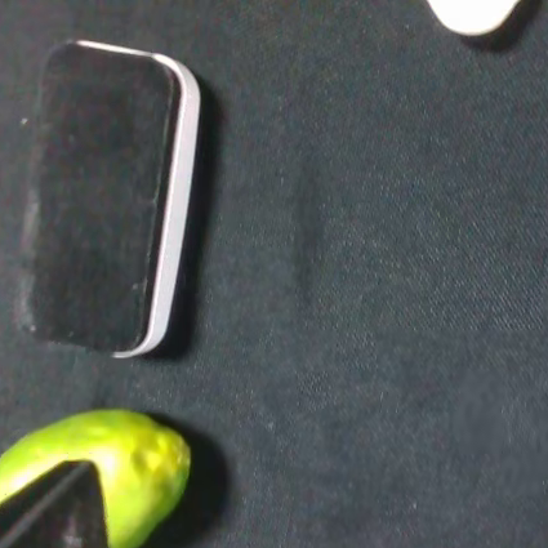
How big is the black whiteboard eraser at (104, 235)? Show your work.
Physical size ≈ 12.4 cm
Opposite edges: (91, 349), (126, 48)
Size in pixels = sqrt((126 - 91)^2 + (349 - 48)^2) = 303 px
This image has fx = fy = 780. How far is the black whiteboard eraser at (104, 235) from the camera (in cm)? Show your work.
Depth = focal length * physical size / size in pixels = 780 * 12.4 / 303 = 31.9 cm
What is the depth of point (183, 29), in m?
0.345
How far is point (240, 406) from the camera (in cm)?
36.3
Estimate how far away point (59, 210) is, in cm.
32.7
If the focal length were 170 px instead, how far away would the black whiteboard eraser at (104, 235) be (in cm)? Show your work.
Depth = focal length * physical size / size in pixels = 170 * 12.4 / 303 = 7.0 cm
